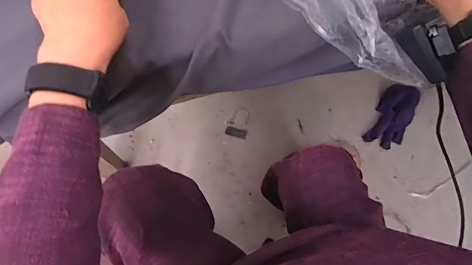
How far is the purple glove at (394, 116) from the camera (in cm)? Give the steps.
Edges: (410, 85), (381, 146)
Actual size ≈ 16.9 cm
Size in the image = √((410 - 381)² + (146 - 85)²) = 68 px
Focal length ≈ 350 px
Depth = focal length × actual size / size in the image = 350 × 16.9 / 68 = 87.0 cm
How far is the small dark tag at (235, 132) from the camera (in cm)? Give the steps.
Edges: (225, 129), (246, 135)
Actual size ≈ 5.5 cm
Size in the image = √((246 - 225)² + (135 - 129)²) = 22 px
Depth = focal length × actual size / size in the image = 350 × 5.5 / 22 = 87.5 cm
